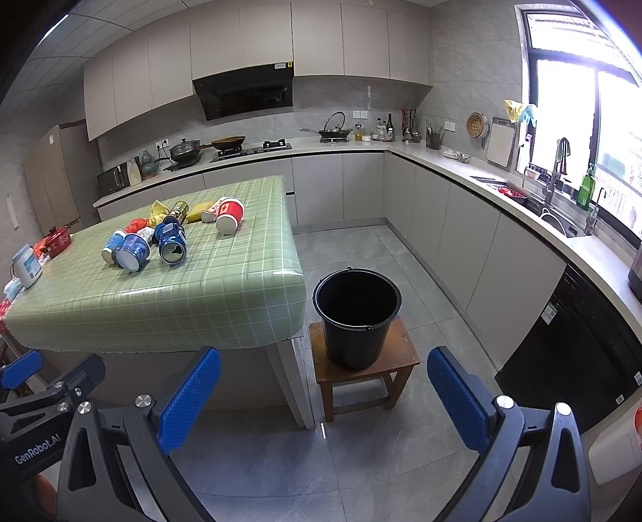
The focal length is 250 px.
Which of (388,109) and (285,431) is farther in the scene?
(388,109)

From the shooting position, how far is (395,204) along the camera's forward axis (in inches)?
81.79

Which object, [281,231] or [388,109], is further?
[388,109]

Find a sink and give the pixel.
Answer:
(558, 213)

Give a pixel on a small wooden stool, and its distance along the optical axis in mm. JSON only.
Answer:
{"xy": [363, 368], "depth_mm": 723}

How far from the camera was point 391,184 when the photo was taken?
2.029m

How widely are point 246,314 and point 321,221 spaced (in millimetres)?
1983

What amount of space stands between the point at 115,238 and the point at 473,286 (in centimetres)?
163.5

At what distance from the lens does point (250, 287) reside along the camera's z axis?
1.336 feet

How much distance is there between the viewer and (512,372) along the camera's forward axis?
91.1 centimetres

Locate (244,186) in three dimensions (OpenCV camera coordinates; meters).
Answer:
(-0.303, -0.342, 0.858)

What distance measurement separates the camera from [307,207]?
219.2cm

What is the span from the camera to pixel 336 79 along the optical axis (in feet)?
6.019

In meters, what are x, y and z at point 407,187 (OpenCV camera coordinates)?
(0.662, -0.705, 1.778)

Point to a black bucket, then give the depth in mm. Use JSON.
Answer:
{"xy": [356, 317], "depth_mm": 841}

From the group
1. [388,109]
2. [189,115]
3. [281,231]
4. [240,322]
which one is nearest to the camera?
[240,322]

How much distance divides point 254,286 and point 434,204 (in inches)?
57.95

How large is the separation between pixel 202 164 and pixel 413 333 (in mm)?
2128

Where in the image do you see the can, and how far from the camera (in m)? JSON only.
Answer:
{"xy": [171, 242], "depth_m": 0.429}

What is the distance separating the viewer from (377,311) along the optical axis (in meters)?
0.782

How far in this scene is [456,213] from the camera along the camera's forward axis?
128.1cm
